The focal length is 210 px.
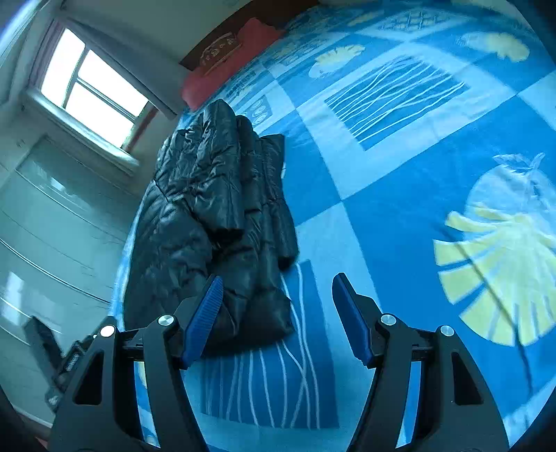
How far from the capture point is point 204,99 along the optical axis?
1116mm

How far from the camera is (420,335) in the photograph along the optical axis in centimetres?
6.5

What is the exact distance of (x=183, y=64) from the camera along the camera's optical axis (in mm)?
1222

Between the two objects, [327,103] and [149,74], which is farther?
[149,74]

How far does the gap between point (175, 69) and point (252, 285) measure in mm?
1843

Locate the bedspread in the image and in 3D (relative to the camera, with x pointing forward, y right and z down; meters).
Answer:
[400, 174], at (0.148, 0.099, -0.042)

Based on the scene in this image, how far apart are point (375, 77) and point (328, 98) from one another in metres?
0.08

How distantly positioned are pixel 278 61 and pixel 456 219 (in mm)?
705

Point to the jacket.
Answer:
(209,222)

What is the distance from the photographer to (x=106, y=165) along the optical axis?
1778mm

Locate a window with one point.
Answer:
(93, 90)

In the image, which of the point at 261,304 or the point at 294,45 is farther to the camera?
the point at 294,45

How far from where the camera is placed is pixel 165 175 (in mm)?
230

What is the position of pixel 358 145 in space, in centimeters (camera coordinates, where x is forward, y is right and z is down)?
(19.1, 8.1, -8.0)

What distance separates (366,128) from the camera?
19.4 centimetres

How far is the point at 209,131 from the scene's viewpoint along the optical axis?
0.715 feet

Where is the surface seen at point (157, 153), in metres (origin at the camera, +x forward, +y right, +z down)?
(1.845, -1.206, -0.743)

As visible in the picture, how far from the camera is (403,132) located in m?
0.16

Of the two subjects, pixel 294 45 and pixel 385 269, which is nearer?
pixel 385 269

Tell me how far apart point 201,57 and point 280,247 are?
1543 millimetres
